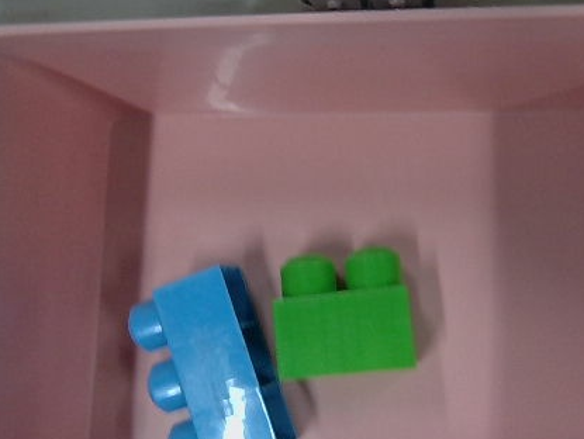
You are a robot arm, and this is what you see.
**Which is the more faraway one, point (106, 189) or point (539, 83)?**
Point (106, 189).

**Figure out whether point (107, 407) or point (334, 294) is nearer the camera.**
Point (334, 294).

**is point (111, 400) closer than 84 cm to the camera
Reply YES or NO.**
YES.

